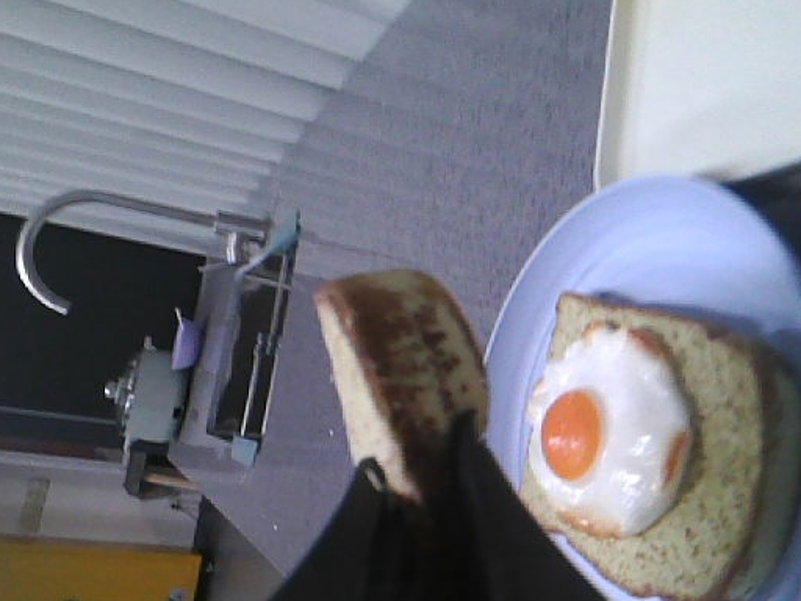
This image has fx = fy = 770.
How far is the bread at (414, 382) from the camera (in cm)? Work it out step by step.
Physical size ≈ 2.2 cm
Endpoints: (341, 400), (483, 366)
Apparent size = √((483 - 341)² + (400 - 366)²) = 146 px
Depth = focal length × physical size / apparent size = 770 × 2.2 / 146 = 11.6 cm
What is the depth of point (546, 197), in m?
0.45
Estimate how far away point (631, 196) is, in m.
0.33
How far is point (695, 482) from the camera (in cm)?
26.0
